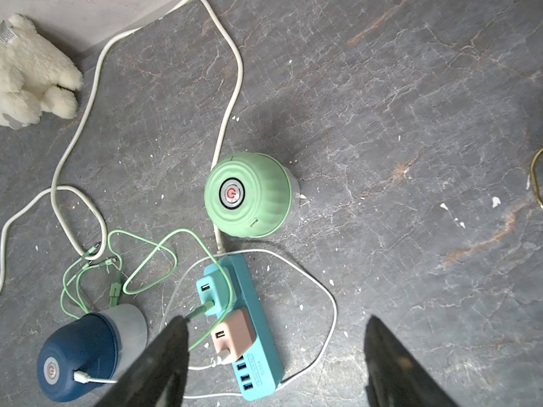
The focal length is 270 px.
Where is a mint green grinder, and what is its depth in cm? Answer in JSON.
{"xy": [251, 189], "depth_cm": 25.7}
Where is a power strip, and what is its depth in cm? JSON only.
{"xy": [257, 367], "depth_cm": 32.5}
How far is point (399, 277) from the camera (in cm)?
30.8
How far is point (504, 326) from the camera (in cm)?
27.1
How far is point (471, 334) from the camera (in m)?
0.280
